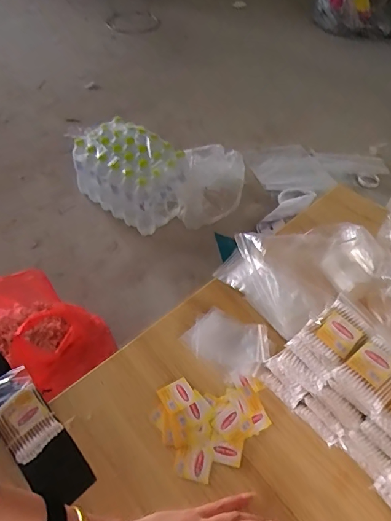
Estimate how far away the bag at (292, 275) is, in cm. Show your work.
Opposite edges: (214, 275), (390, 275)
Real size ≈ 28.9 cm
Size in the image = 390 - 214 = 176 px
Focal length ≈ 390 px
Depth = focal length · real size / size in the image = 390 · 28.9 / 176 = 64.0 cm
